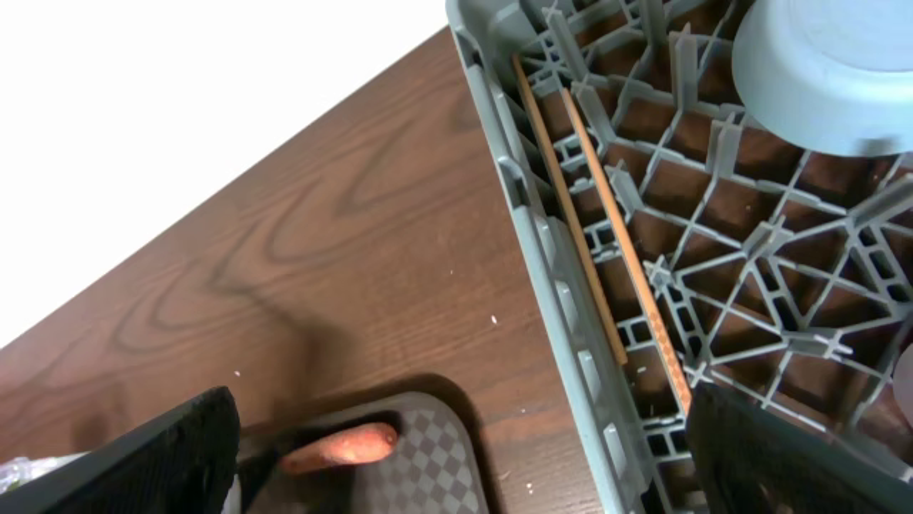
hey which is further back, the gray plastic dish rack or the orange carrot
The orange carrot

